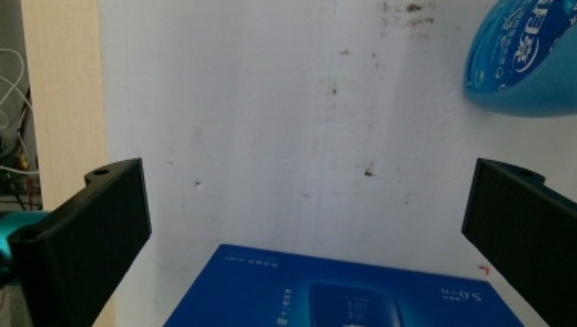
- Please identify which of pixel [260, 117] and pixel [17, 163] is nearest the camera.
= pixel [260, 117]
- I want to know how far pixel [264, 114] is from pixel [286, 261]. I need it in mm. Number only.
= 132
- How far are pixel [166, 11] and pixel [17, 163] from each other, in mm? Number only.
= 1157
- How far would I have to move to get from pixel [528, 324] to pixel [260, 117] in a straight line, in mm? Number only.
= 306
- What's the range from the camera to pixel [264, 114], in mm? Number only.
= 289
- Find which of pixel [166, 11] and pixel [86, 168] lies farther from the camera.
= pixel [86, 168]
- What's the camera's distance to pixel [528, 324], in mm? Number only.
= 308
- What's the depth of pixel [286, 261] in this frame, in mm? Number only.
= 298
